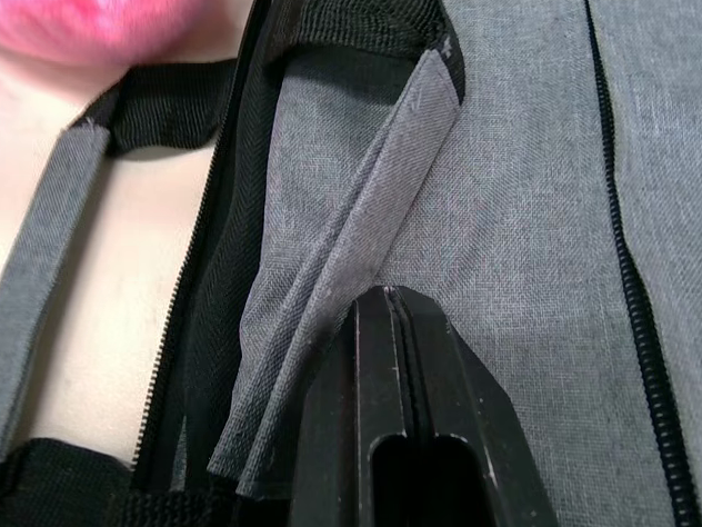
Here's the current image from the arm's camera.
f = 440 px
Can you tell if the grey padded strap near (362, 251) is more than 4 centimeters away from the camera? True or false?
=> true
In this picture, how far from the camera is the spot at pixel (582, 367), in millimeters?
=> Its depth is about 86 millimeters.
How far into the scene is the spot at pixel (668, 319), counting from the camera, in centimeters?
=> 8.4 centimeters, roughly.
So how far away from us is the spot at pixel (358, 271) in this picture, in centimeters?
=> 9.0 centimeters from the camera.
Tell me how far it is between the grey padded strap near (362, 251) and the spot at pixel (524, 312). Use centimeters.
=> Approximately 3.7 centimeters.
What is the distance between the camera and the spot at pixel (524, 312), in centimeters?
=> 9.3 centimeters from the camera.
